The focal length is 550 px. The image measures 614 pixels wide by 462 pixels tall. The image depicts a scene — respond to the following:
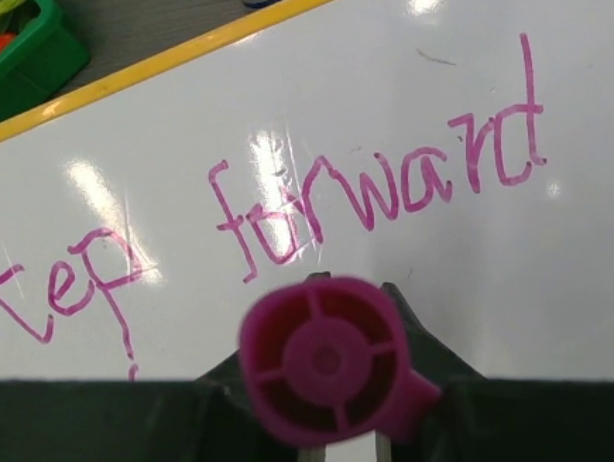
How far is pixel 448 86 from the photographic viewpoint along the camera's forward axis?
183 millimetres

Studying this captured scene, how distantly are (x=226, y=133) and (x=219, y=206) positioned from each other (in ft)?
0.093

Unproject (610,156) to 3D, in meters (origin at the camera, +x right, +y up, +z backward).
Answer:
(0.104, 0.026, -0.179)

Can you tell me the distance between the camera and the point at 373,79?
18.7 centimetres

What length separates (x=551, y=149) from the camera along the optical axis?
18.2 centimetres

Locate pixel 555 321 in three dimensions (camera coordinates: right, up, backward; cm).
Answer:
(9.7, -3.5, -20.6)

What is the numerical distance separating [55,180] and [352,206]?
0.382 ft

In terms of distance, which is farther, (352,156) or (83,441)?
(352,156)

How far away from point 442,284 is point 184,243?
102 millimetres

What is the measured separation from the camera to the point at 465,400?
0.121 ft

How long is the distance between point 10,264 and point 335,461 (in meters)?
0.157

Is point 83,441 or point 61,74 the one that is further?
point 61,74

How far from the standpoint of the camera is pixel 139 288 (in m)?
0.231

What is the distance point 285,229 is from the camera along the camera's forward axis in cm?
21.0

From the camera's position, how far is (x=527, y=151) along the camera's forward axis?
184 mm

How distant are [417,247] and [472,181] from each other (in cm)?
3.2

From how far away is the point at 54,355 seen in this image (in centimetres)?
24.6

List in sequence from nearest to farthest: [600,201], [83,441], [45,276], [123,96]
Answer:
[83,441]
[600,201]
[123,96]
[45,276]

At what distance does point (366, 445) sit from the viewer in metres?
0.230

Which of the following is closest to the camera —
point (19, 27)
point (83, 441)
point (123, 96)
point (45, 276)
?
point (83, 441)

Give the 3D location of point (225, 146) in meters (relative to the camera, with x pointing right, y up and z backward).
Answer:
(-0.029, 0.031, -0.204)

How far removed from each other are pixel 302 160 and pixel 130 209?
7.3 centimetres

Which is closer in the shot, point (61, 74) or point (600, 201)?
point (600, 201)
